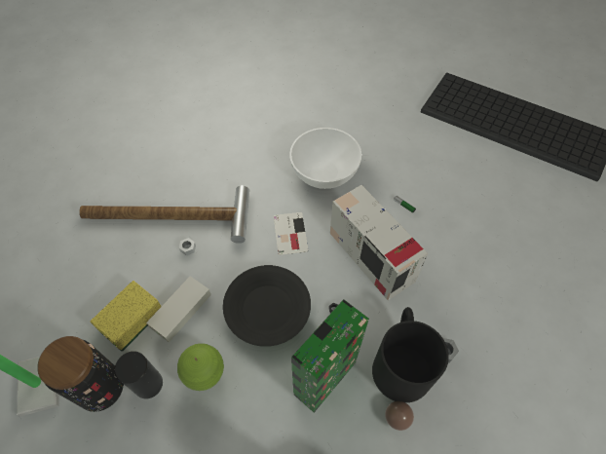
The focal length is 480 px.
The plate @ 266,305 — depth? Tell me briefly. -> Close to 794 mm.
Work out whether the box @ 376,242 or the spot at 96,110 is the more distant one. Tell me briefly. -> Looks like the spot at 96,110.
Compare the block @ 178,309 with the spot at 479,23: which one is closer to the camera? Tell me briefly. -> The block @ 178,309 is the nearer one.
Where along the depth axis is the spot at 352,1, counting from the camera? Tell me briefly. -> The spot at 352,1 sits about 1258 mm away.
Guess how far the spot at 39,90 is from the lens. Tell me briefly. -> Depth: 1088 mm.
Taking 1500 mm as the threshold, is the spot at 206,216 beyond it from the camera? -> No.
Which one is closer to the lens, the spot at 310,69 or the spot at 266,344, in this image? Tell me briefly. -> The spot at 266,344 is in front.
